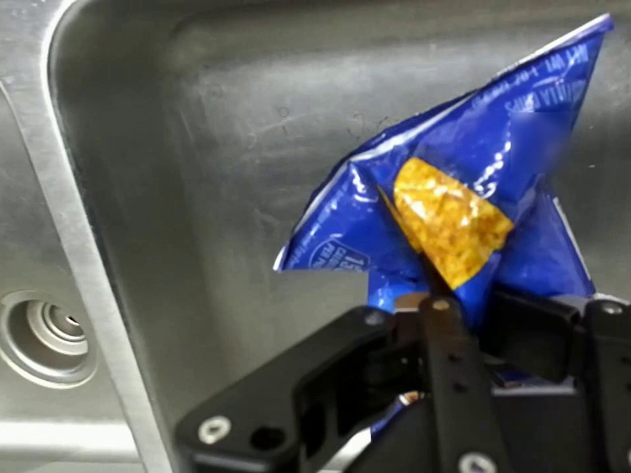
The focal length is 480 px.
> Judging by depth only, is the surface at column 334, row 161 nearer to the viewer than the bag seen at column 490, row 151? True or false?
False
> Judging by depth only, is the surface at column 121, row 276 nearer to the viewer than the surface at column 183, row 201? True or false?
True
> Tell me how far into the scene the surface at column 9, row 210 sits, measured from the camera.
Depth: 447 mm.
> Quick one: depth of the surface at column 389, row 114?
343 mm or so.
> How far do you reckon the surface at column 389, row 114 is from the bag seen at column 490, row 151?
approx 226 mm
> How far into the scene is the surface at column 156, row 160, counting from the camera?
Somewhere near 340 mm.
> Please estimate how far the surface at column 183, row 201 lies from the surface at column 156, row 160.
Somewhere around 43 mm.
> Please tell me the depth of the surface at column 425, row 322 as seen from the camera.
The camera is 109 mm from the surface at column 425, row 322.
